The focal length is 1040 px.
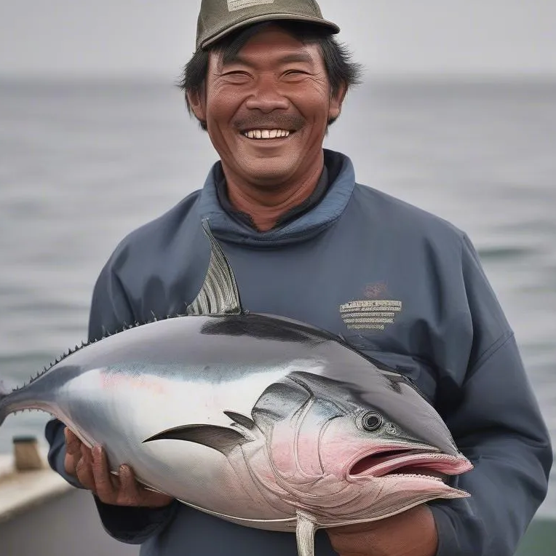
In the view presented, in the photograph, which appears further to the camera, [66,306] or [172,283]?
[66,306]

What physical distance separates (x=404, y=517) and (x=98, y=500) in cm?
70

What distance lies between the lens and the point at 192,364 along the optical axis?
1904 mm

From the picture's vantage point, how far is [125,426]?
6.44 feet

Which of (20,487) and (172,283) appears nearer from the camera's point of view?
(172,283)

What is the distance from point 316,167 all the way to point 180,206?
339 mm

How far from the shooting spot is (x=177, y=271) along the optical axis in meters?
2.23

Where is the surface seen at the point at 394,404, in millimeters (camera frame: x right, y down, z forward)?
(198, 215, 1759)

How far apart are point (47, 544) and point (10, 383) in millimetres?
4472

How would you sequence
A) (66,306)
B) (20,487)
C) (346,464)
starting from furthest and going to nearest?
1. (66,306)
2. (20,487)
3. (346,464)

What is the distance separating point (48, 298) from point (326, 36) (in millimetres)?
8251

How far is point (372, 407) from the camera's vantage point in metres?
1.74

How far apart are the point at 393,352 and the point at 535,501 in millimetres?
439

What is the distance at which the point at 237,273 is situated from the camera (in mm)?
2151

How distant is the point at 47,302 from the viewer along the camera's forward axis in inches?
392

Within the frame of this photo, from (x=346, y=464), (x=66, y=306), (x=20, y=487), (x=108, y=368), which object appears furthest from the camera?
(x=66, y=306)

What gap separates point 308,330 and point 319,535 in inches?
18.0

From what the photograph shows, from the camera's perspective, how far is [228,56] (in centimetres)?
210

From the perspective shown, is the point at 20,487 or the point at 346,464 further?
the point at 20,487

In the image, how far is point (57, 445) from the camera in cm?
235

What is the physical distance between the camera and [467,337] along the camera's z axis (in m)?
2.09

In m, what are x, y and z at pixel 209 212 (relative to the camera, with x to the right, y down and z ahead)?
(-0.15, -0.14, 2.22)

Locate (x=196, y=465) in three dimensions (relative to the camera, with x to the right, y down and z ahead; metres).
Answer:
(-0.15, 0.34, 1.86)
